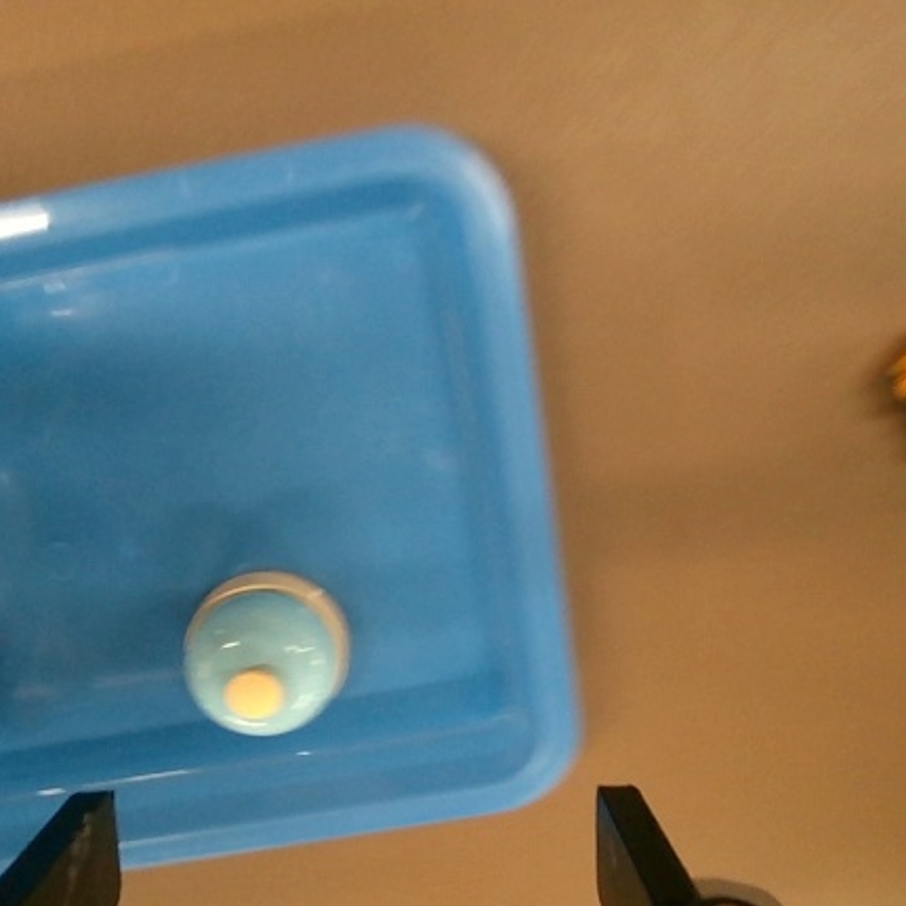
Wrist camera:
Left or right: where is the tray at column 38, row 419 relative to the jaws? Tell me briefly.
For the tray, it's left.
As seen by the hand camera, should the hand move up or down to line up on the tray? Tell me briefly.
Up, in its own frame.
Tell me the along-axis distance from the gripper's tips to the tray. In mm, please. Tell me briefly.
I'd say 159mm.
